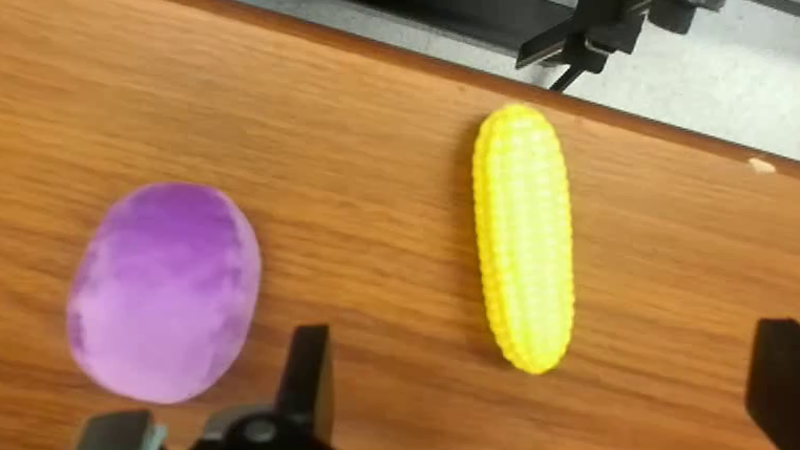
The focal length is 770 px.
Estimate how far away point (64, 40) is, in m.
0.259
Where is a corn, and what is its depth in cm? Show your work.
Location: (525, 238)
Endpoints: (518, 103), (529, 374)
Span in the image = sqrt((529 - 518)**2 + (374 - 103)**2) = 271 px
Real span ~ 9.9 cm
Depth = focal length * real span / span in the image = 770 * 9.9 / 271 = 28.1 cm
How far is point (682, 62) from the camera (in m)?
0.984
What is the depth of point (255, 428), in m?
0.115
